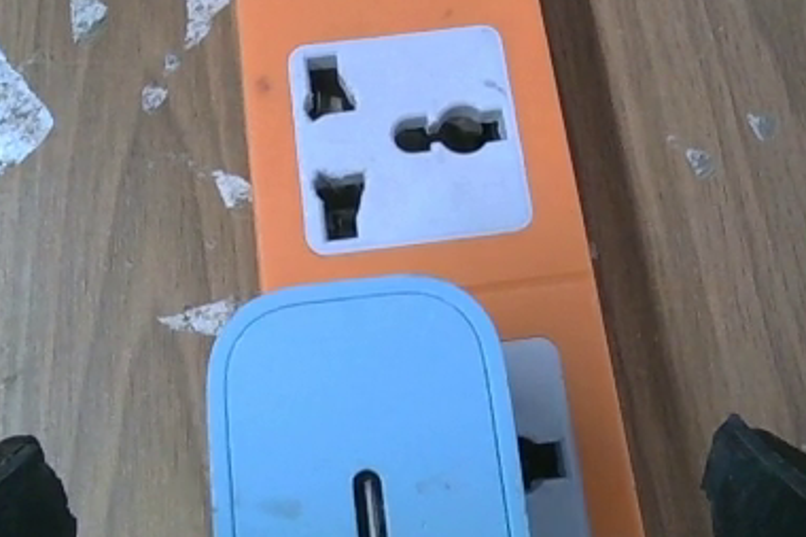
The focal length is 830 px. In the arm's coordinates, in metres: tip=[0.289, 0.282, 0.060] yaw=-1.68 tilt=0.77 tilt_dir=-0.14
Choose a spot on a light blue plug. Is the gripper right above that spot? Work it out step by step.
Light blue plug: pixel (370, 501)
Going straight down, the gripper lands at: (387, 481)
Offset right in the image: about -0.002 m
Offset up in the image: about -0.001 m
Image right, in the arm's axes = (cos(yaw), sin(yaw)) = (cos(-1.68), sin(-1.68)) = (-0.109, -0.994)
Image up, in the arm's axes = (-sin(yaw), cos(yaw)) = (0.994, -0.109)
Move = offset right * image right + offset up * image up = -0.002 * (-0.109, -0.994) + (-0.001) * (0.994, -0.109) = (-0.001, 0.002) m
Goal = tip + move = (0.289, 0.282) + (-0.001, 0.002) = (0.288, 0.284) m
Length of the move = sqrt((-0.001)^2 + 0.002^2) = 0.002 m
Lined up (within 0.02 m)? 0.002 < 0.02, so yes
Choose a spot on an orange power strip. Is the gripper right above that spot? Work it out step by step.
Orange power strip: pixel (401, 88)
Going straight down, the gripper lands at: (387, 481)
Offset right in the image: about 0.004 m
Offset up in the image: about 0.057 m
Image right, in the arm's axes = (cos(yaw), sin(yaw)) = (cos(-1.68), sin(-1.68)) = (-0.109, -0.994)
Image up, in the arm's axes = (-sin(yaw), cos(yaw)) = (0.994, -0.109)
Move = offset right * image right + offset up * image up = 0.004 * (-0.109, -0.994) + 0.057 * (0.994, -0.109) = (0.056, -0.010) m
Goal = tip + move = (0.289, 0.282) + (0.056, -0.010) = (0.345, 0.272) m
Length of the move = sqrt(0.056^2 + (-0.010)^2) = 0.057 m
Lined up (within 0.02 m)? 0.057 >= 0.02, so no
